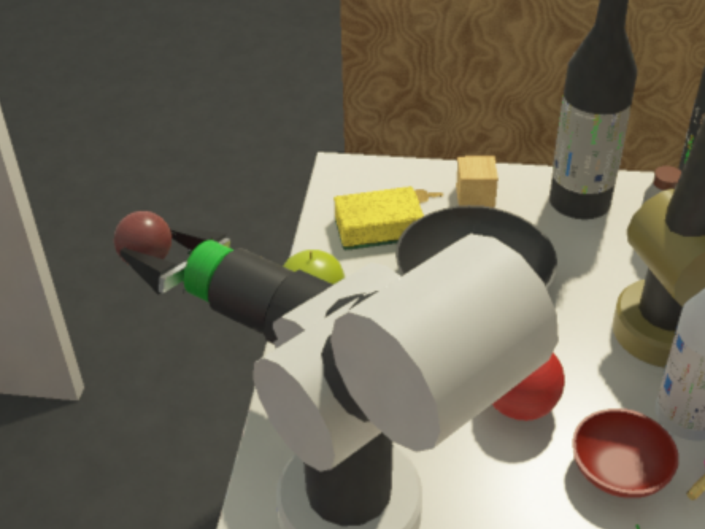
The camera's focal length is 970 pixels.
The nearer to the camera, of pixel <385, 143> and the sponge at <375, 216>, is the sponge at <375, 216>.
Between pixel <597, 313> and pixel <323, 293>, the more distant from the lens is pixel <597, 313>.
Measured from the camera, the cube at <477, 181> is 116 cm away.
